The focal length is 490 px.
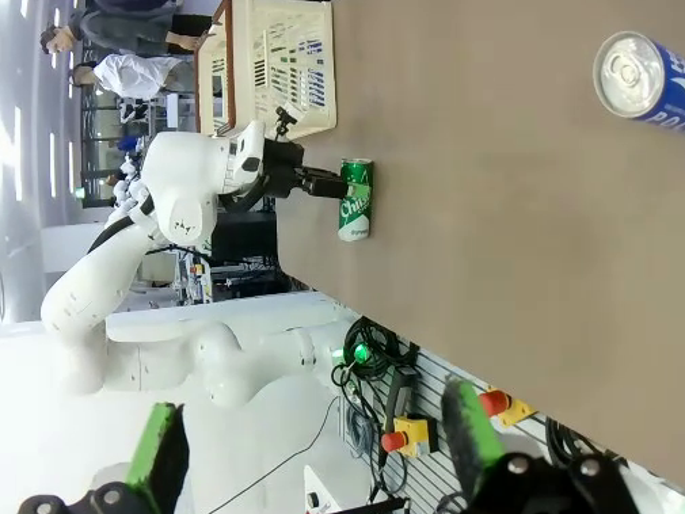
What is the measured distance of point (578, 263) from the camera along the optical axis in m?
0.443

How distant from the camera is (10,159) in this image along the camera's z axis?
12.732 ft

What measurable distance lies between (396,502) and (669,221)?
28.07 inches

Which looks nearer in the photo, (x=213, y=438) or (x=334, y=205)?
(x=334, y=205)

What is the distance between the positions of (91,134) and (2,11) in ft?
13.253

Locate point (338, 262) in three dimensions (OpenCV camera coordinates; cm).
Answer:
(-0.8, 1.1, 95.3)

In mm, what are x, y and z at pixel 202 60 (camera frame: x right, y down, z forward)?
(-347, -497, 1128)

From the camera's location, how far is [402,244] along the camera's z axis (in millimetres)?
741

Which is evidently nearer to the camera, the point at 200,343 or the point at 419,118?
the point at 419,118

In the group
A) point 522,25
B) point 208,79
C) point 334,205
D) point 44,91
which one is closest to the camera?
point 522,25

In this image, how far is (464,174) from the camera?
1.941 feet

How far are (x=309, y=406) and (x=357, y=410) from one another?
3.738ft

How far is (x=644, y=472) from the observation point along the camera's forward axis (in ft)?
1.539

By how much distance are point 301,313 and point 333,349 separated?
3.335 feet

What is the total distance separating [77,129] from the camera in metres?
7.067

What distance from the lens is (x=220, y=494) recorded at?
2097 mm

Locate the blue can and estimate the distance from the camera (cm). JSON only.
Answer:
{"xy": [663, 80], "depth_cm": 22.2}

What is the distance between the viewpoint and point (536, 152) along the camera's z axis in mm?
480
